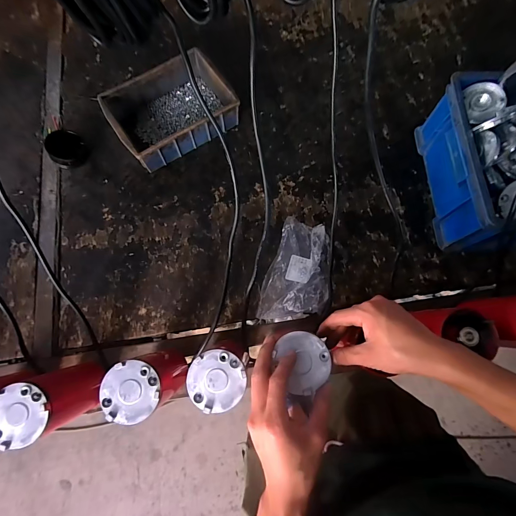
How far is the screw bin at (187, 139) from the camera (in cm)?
65.5
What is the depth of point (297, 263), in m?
0.521
